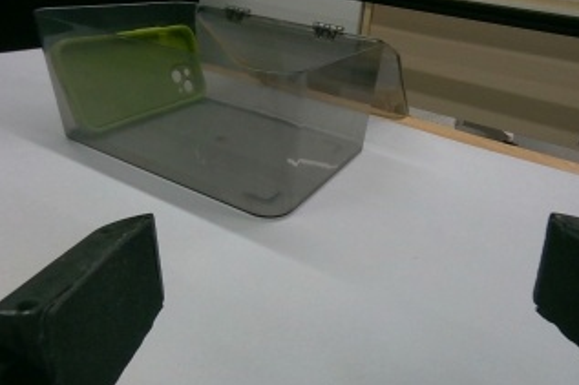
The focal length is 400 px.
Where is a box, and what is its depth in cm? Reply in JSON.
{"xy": [223, 97], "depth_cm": 23.6}
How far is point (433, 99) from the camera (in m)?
1.454
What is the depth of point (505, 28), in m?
1.224
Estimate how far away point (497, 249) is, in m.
0.269
